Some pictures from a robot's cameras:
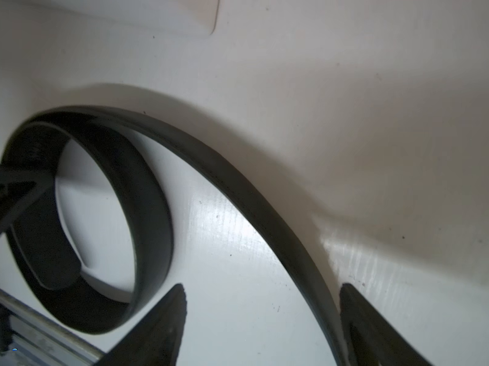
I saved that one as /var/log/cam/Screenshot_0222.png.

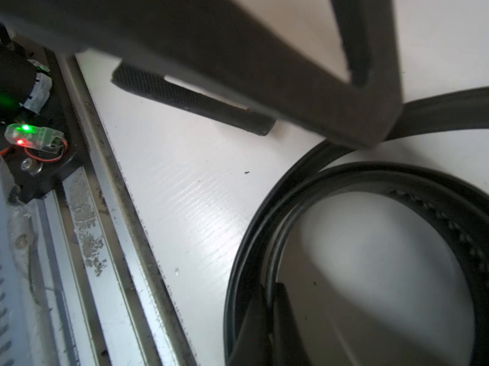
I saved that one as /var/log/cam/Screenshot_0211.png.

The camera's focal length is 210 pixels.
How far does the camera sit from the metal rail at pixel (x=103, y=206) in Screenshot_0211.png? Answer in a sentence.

The metal rail at pixel (x=103, y=206) in Screenshot_0211.png sits 18.2 centimeters from the camera.

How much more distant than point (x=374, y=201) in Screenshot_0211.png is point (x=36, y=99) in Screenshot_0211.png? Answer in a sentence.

The difference in camera distance, point (x=36, y=99) in Screenshot_0211.png minus point (x=374, y=201) in Screenshot_0211.png, is 10.4 centimeters.

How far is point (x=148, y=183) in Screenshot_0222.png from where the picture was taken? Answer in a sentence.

The photo places point (x=148, y=183) in Screenshot_0222.png at a depth of 16.3 centimeters.

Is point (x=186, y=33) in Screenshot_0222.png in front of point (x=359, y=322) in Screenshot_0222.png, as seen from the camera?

No.

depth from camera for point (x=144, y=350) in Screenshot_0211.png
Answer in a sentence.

Measured from the camera, point (x=144, y=350) in Screenshot_0211.png is 13.7 centimeters away.

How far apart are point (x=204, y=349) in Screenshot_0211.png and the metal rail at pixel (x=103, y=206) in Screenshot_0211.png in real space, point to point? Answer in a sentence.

The real-world distance between point (x=204, y=349) in Screenshot_0211.png and the metal rail at pixel (x=103, y=206) in Screenshot_0211.png is approximately 13.1 centimeters.

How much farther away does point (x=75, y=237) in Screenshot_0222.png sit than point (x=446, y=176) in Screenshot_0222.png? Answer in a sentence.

The extra depth of point (x=75, y=237) in Screenshot_0222.png over point (x=446, y=176) in Screenshot_0222.png is 11.4 centimeters.

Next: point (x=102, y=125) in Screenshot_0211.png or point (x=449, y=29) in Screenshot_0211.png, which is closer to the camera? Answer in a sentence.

Of point (x=449, y=29) in Screenshot_0211.png and point (x=102, y=125) in Screenshot_0211.png, the one nearer the lens is point (x=449, y=29) in Screenshot_0211.png.

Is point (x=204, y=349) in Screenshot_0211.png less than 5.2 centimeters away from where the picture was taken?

No.

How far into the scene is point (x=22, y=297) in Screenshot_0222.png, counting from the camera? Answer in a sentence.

The distance from the camera to point (x=22, y=297) in Screenshot_0222.png is 28.8 centimeters.

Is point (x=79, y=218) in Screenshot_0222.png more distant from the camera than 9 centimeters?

Yes.

